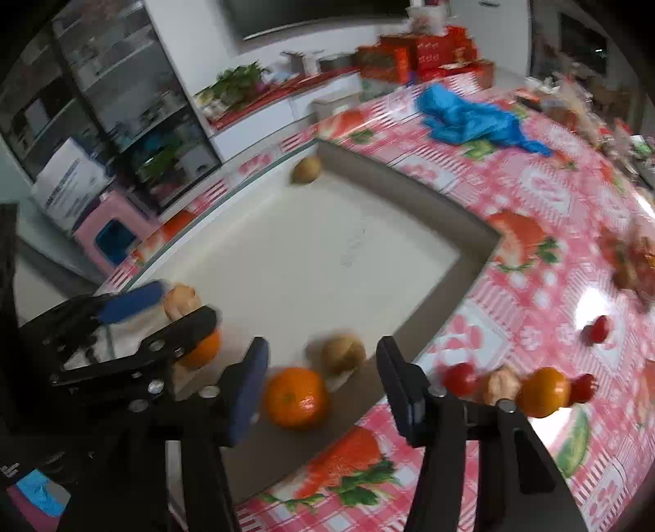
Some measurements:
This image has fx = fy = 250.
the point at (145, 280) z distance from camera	20.0 cm
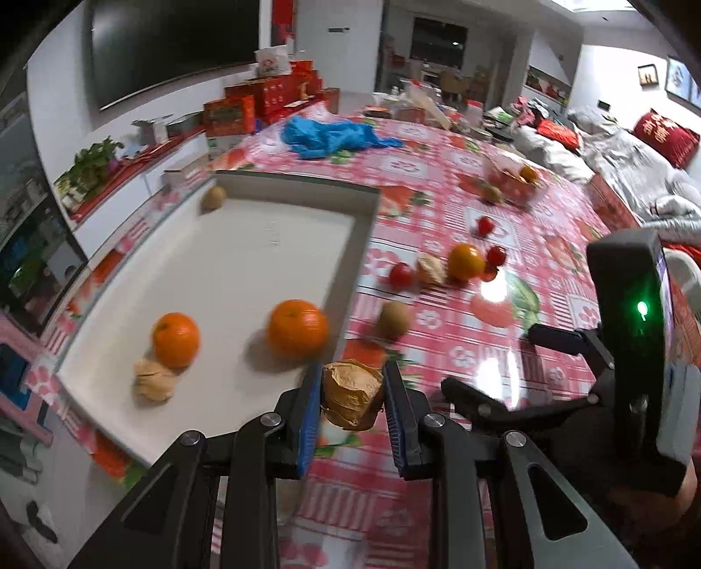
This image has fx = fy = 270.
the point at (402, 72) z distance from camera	368.2 cm
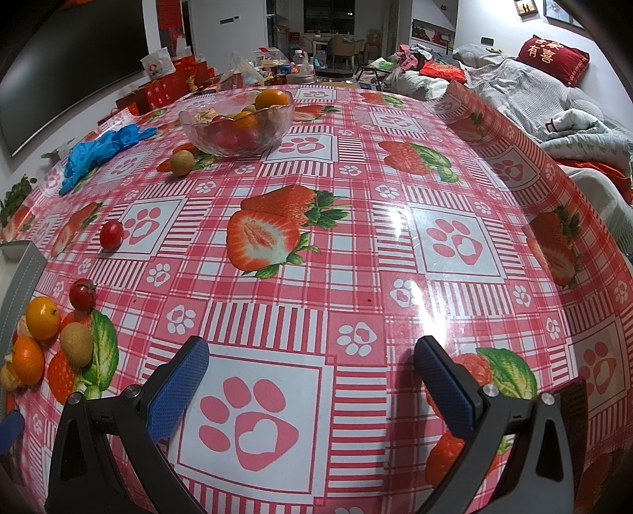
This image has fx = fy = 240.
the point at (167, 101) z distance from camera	144.2 cm
